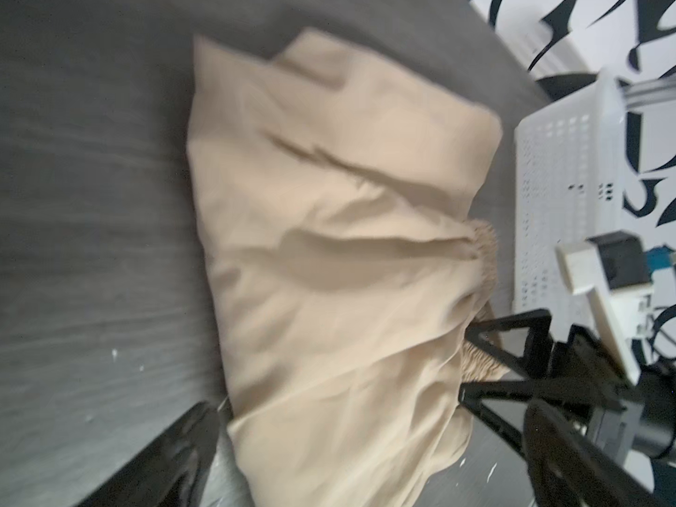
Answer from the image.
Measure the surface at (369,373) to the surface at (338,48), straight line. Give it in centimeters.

18.3

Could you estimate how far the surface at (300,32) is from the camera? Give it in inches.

7.3

